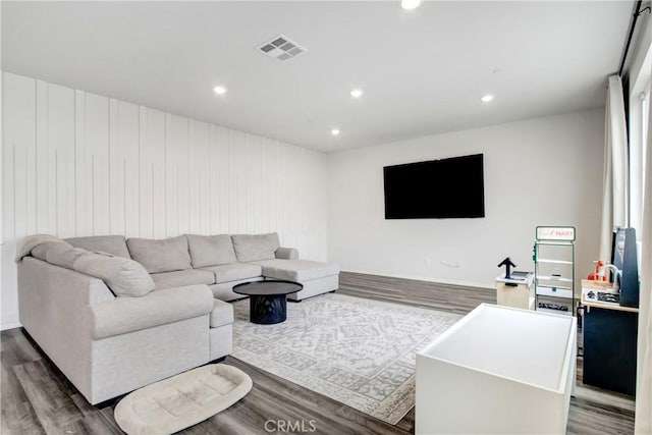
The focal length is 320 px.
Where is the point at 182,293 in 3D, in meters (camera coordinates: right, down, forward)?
(-1.04, 0.56, 2.32)

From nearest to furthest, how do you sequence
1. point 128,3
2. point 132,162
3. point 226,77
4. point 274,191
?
1. point 128,3
2. point 226,77
3. point 132,162
4. point 274,191

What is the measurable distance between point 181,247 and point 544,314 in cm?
424

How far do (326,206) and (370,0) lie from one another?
18.0 ft

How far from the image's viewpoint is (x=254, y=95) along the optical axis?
13.2ft

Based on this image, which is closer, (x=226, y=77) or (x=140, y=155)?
(x=226, y=77)

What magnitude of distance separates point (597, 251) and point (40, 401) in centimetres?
624

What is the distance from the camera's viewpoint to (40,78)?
355 centimetres

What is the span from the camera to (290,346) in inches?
114

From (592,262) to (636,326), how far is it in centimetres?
310

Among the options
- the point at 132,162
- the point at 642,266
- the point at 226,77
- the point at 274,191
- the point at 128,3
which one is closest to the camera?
the point at 642,266

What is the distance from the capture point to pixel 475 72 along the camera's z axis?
11.1 feet

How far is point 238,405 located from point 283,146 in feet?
17.3

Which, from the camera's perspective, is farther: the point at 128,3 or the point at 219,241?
the point at 219,241

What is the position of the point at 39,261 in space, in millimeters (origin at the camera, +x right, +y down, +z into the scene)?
(-2581, 394, 2867)

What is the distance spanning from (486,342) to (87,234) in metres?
4.42

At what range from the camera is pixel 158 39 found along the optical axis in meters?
2.75

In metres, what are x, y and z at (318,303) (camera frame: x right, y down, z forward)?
(-0.11, 1.18, 4.39)

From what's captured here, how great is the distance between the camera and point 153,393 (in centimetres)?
205

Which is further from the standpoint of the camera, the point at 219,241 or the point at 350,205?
the point at 350,205

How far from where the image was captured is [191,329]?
237 cm

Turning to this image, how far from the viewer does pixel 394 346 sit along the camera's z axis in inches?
114

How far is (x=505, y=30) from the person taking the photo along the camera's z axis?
2631 mm
